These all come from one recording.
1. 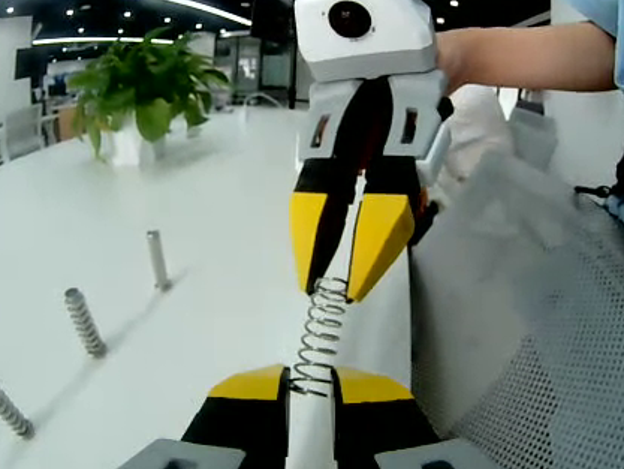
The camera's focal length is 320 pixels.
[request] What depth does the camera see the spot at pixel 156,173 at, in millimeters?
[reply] 571 mm
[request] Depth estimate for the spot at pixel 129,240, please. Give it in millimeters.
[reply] 338 mm
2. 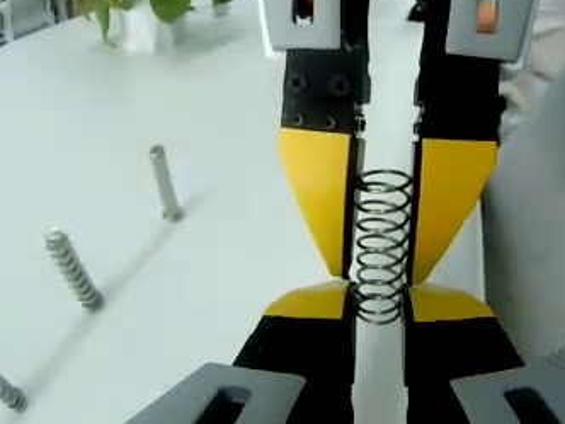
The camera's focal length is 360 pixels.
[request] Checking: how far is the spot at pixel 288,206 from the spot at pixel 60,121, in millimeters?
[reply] 330 mm
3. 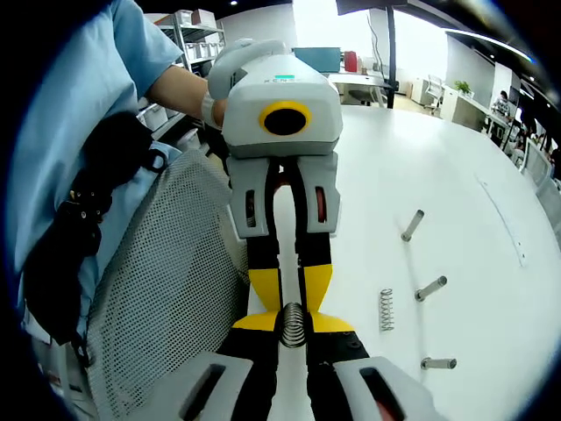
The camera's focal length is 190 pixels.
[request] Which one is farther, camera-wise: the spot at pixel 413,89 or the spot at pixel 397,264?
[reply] the spot at pixel 413,89
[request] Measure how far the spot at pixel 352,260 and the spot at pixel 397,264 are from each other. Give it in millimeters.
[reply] 66 mm
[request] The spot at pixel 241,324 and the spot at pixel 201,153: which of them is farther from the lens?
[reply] the spot at pixel 201,153
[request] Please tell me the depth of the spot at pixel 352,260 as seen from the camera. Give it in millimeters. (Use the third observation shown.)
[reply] 236 mm
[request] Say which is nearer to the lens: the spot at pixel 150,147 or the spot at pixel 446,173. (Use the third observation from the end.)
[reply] the spot at pixel 150,147
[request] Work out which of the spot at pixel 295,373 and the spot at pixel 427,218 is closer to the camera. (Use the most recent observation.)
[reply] the spot at pixel 295,373
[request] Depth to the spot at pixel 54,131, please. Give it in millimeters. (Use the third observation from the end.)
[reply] 2954 mm
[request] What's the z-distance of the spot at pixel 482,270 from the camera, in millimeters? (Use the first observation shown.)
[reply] 240 mm
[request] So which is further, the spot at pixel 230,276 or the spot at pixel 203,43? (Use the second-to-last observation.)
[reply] the spot at pixel 203,43
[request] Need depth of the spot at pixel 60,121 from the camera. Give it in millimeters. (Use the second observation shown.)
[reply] 392 mm
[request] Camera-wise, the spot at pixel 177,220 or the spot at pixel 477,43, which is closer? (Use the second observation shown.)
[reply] the spot at pixel 477,43
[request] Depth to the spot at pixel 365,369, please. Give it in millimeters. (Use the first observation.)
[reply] 212 mm
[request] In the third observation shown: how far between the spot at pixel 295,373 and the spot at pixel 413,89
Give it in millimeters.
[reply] 4865 mm
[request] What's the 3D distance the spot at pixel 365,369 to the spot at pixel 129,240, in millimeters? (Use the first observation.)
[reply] 302 mm
